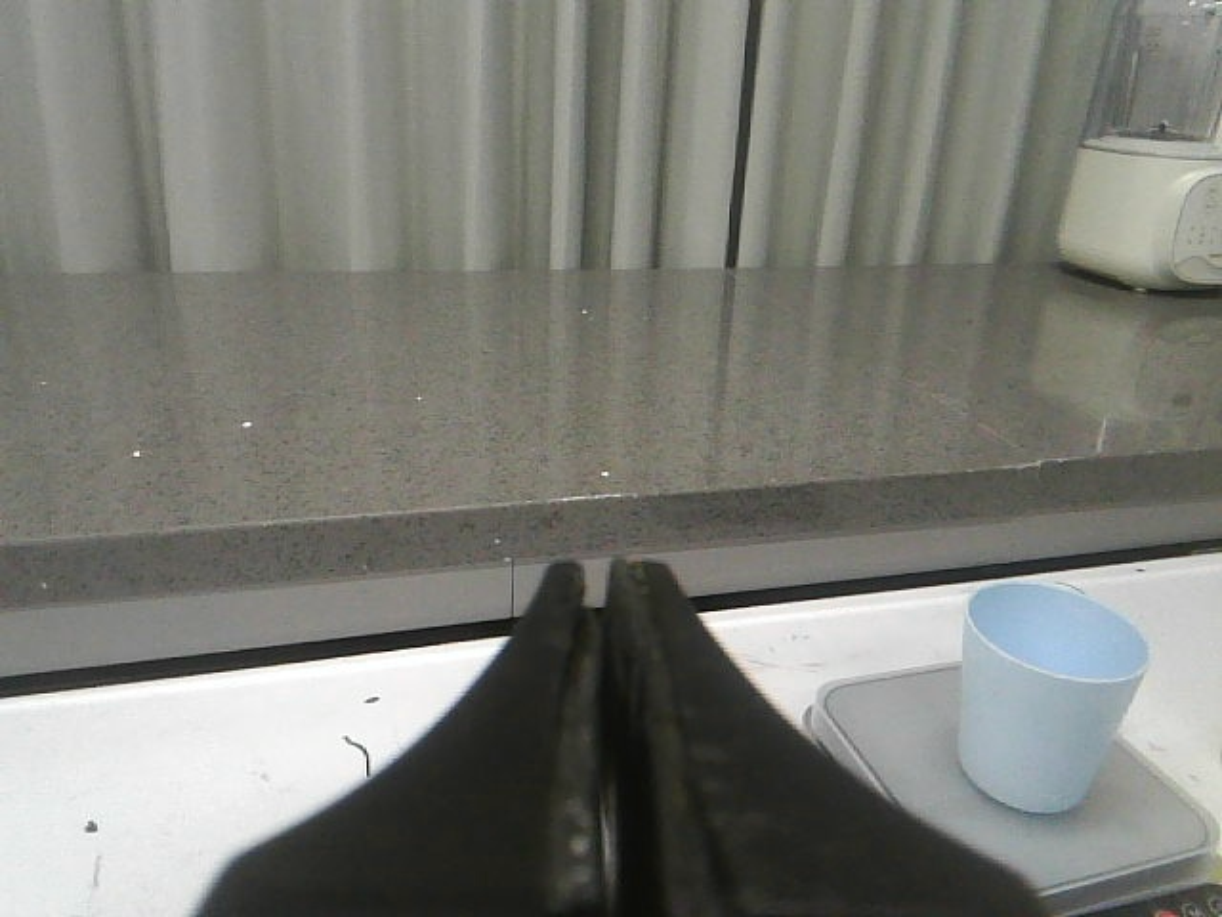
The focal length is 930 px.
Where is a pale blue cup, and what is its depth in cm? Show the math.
Pixel: (1037, 725)
Endpoints: (987, 791), (1077, 591)
Apparent size = sqrt((1077 - 987)^2 + (791 - 591)^2) = 219 px
Real size ≈ 10.2 cm
Depth = focal length * real size / apparent size = 930 * 10.2 / 219 = 43.3 cm
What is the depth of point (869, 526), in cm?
64.1
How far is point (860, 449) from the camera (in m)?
0.668
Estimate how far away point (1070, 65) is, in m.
1.257
